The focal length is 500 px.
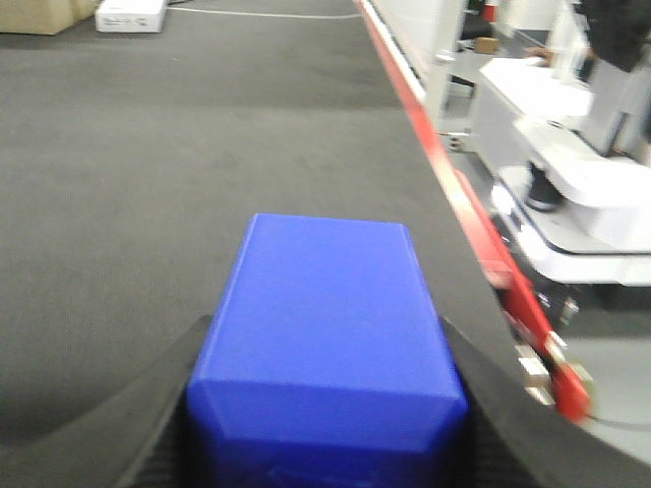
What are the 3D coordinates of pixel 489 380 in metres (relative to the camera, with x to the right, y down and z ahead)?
(0.030, 0.028, 0.093)

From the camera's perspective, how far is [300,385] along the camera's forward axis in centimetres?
8.4

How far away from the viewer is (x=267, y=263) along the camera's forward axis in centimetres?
12.0

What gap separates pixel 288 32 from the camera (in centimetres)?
134.0

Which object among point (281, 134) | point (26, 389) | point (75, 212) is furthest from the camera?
point (281, 134)

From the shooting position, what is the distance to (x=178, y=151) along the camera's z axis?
0.723m

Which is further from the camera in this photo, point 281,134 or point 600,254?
point 600,254

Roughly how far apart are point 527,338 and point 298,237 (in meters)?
0.386

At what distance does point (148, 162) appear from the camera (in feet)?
2.268

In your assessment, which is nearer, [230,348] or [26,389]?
[230,348]

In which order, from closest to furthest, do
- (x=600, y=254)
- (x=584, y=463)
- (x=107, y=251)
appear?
(x=584, y=463)
(x=107, y=251)
(x=600, y=254)

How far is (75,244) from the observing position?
53.1 cm

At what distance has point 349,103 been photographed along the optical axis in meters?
0.925

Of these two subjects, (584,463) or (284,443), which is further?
(284,443)

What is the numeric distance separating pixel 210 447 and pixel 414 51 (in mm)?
1106

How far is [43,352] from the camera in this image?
16.06 inches

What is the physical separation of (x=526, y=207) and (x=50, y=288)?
4.562 ft

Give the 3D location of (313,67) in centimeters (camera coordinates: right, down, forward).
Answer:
(-2.5, -34.8, 109.7)

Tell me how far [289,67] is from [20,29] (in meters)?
0.643

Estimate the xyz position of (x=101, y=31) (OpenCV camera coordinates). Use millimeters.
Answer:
(-544, -477, 1233)

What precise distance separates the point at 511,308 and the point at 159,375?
45.6 cm

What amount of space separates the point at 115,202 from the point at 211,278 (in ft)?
0.628

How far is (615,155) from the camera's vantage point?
138.7 centimetres
